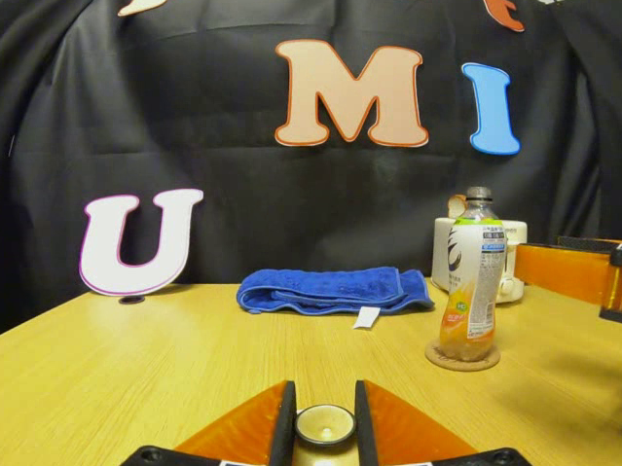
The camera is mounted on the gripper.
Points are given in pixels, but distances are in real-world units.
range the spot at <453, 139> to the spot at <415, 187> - 18.3 centimetres.
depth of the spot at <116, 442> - 14.0 centimetres.
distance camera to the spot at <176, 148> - 69.1 centimetres.
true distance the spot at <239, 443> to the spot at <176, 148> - 74.9 centimetres.
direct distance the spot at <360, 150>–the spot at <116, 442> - 71.3 centimetres.
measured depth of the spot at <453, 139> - 69.4 centimetres.
